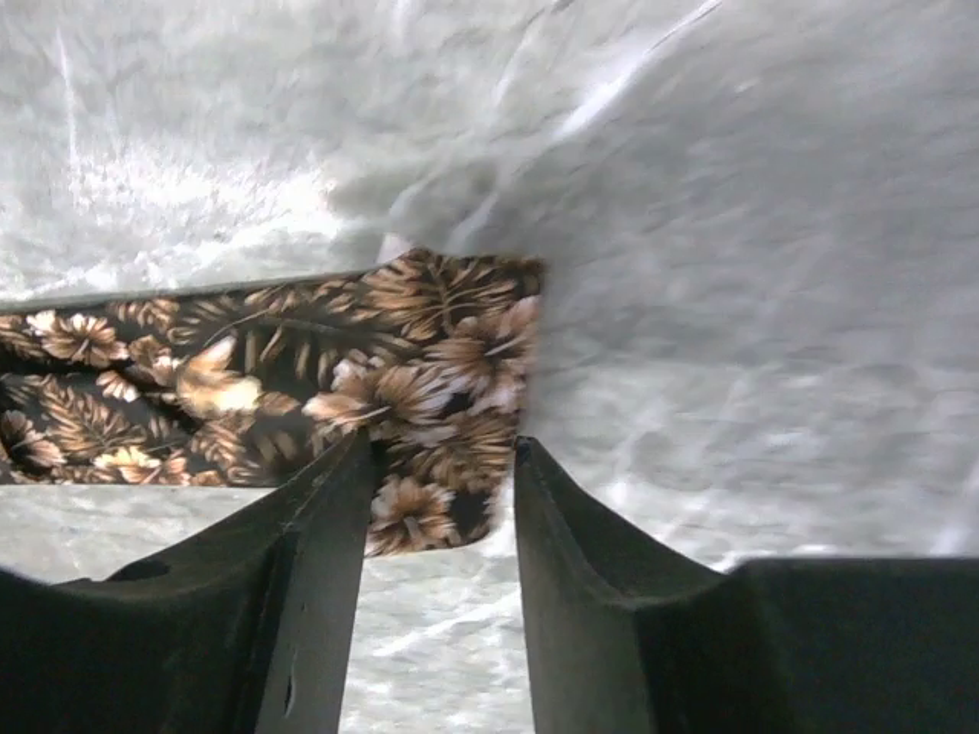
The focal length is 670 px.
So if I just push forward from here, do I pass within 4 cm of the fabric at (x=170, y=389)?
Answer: No.
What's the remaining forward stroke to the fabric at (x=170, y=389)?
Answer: Estimated 3.4 cm.
